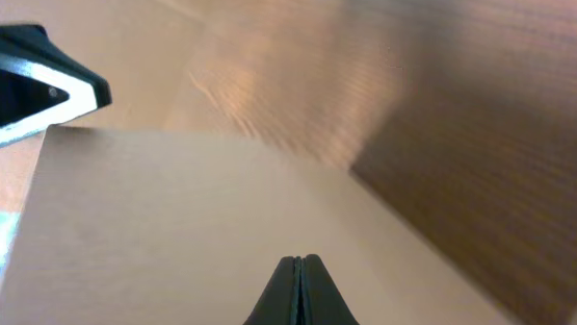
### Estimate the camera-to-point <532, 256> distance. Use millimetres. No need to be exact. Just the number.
185

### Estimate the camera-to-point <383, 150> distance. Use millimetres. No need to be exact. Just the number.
288

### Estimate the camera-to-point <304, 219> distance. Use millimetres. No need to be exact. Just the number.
215

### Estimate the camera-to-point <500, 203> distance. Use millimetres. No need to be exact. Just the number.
204

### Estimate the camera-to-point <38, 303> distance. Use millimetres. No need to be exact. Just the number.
111

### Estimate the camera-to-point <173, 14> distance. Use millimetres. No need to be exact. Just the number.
792

